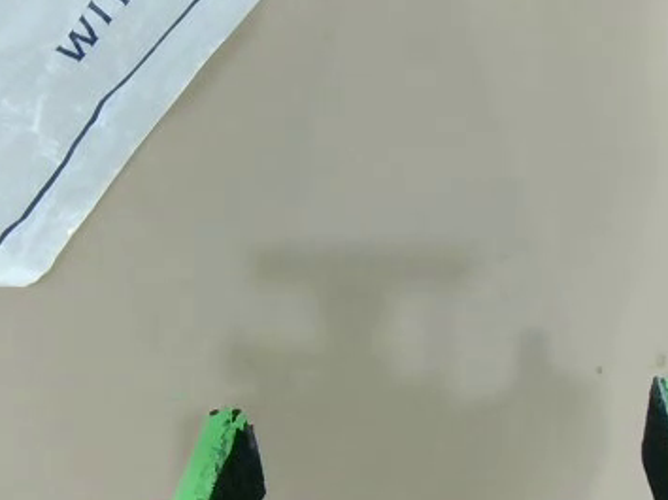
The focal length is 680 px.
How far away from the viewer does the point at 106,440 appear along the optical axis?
9.40 inches

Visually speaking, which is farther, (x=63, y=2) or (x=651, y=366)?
(x=651, y=366)

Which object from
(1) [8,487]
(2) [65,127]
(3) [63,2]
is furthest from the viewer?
(1) [8,487]

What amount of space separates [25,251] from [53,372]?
47 millimetres

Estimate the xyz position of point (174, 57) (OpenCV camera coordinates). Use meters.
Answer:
(-0.058, -0.069, 0.235)

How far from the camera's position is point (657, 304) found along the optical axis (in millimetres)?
242

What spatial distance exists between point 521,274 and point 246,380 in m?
0.108

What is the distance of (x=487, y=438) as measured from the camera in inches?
9.36

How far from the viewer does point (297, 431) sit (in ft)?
0.783

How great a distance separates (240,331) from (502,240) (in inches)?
3.99

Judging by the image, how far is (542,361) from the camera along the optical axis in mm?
241

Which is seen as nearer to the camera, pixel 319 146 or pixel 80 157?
pixel 80 157

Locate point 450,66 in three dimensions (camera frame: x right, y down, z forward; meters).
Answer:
(0.044, -0.070, 0.252)

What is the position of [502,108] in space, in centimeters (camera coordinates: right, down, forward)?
(6.4, -5.4, 25.1)

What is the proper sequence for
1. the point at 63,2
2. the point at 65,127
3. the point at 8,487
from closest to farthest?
the point at 63,2, the point at 65,127, the point at 8,487

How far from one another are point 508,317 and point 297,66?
12.3cm

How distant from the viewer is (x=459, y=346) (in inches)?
9.51

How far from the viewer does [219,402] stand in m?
0.240

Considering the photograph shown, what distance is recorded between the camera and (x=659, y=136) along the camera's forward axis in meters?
0.249

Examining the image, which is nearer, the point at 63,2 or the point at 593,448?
the point at 63,2

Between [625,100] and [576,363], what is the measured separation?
4.18 inches

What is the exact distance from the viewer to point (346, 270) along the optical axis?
24.5 centimetres

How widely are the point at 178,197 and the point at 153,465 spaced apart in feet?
0.327
